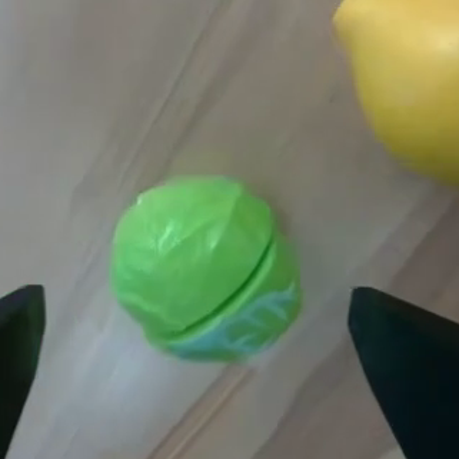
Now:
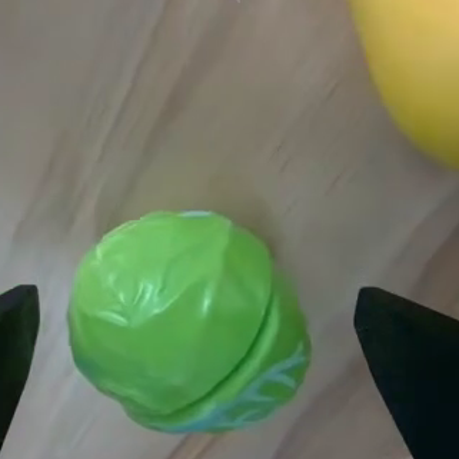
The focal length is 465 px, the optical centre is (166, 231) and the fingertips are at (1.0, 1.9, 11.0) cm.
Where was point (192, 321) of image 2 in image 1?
[203, 251]
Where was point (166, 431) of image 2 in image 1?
[179, 352]
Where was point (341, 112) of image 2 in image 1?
[337, 118]
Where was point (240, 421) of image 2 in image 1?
[240, 344]
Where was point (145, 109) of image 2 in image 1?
[187, 100]
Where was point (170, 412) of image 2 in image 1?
[184, 328]
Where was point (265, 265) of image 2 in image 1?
[267, 218]
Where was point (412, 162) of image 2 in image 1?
[392, 166]
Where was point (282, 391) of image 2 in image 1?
[275, 321]
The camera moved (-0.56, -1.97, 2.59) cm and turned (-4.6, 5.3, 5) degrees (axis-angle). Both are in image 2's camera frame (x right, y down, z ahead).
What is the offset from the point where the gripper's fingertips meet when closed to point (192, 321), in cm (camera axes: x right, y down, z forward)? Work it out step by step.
Match in image 1: (203, 251)
Lens distortion: small
With the camera's turn undone = (203, 251) rotated by (4.6, -5.3, -5) degrees = (160, 212)
Disparity in y = 212 - 321 = -109 px
Pixels from centre = 212 - 231 = -19 px
Depth = (focal length * move down - pixels from centre * move ahead) / disparity = (465 * (-1.97) - (-19) * 2.59) / (-109) = (-916.05 - (-49.21)) / (-109) = -866.84 / (-109) = 8.0 cm
Right of the camera = (x - centre x) * depth / focal length = (192 - 166) * 8.0 / 465 = 0.4 cm
Down from the camera = (y - centre y) * depth / focal length = (321 - 231) * 8.0 / 465 = 1.5 cm
From the fingertips = (right, down, depth) - fingertips = (0.4, 1.5, 8.0) - (1.0, 1.9, 11.0) = (-0.6, -0.4, -3.0) cm
Is that point where the fingertips would close? maybe
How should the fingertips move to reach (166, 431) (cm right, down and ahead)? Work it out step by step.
Match in image 1: (179, 352)
Lens distortion: small
With the camera's turn undone = (179, 352) rotated by (4.6, -5.3, -5) degrees = (145, 313)
Disparity in y = 313 - 431 = -118 px
Pixels from centre = 313 - 231 = 82 px
Depth = (focal length * move down - pixels from centre * move ahead) / disparity = (465 * (-1.97) - 82 * 2.59) / (-118) = (-916.05 - 212.38) / (-118) = -1128.43 / (-118) = 9.6 cm
Right of the camera = (x - centre x) * depth / focal length = (166 - 166) * 9.6 / 465 = 0.0 cm
Down from the camera = (y - centre y) * depth / focal length = (431 - 231) * 9.6 / 465 = 4.1 cm
From the fingertips = (right, down, depth) - fingertips = (0.0, 4.1, 9.6) - (1.0, 1.9, 11.0) = (-1.0, 2.2, -1.4) cm
Is that point where the fingertips would close? maybe
